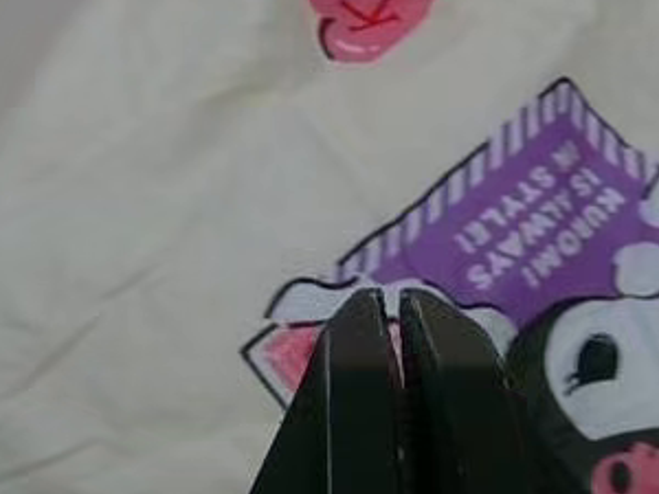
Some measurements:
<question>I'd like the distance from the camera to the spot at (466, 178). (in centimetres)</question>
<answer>It's 36.7 cm away.</answer>
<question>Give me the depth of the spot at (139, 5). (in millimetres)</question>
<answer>Around 398 mm.</answer>
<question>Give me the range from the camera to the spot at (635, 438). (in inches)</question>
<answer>About 13.0 in from the camera.</answer>
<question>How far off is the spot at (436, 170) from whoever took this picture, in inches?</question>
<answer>Roughly 14.5 in.</answer>
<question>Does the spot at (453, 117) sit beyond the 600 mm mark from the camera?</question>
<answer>No</answer>
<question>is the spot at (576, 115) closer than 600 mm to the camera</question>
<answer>Yes</answer>
